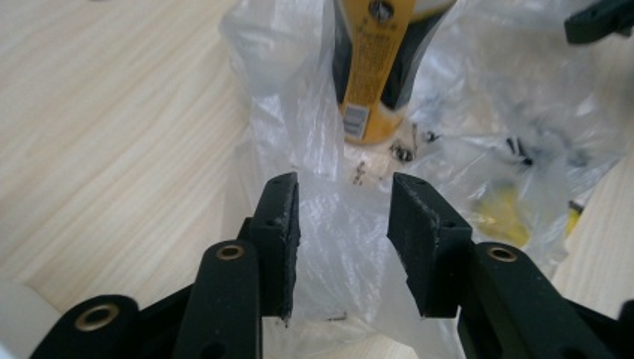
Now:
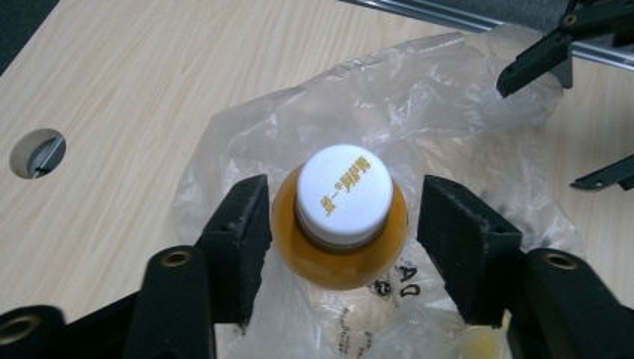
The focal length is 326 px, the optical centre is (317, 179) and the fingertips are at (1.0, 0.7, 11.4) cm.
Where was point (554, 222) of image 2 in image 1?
[594, 126]
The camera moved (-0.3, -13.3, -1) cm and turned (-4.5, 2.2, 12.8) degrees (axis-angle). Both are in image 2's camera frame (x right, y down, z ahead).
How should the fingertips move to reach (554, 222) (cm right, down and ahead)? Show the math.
Match in image 1: (594, 126)
Lens distortion: small
Without the rotation = (594, 126) rotated by (4.5, -2.2, -12.8) degrees = (558, 43)
Disparity in y = 43 - 222 = -179 px
Pixels from centre = 43 - 179 = -136 px
Depth = (focal length × move down - pixels from centre × move ahead) / disparity = (326 × (-13.3) - (-136) × (-1)) / (-179) = (-4335.8 - 136) / (-179) = -4471.8 / (-179) = 25.0 cm
Right of the camera ≈ 18.4 cm
Down from the camera ≈ 3.3 cm
From the fingertips = (right, down, depth) - fingertips = (18.4, 3.3, 25.0) - (1.0, 0.7, 11.4) = (17.4, 2.6, 13.6) cm
Between the fingers? no
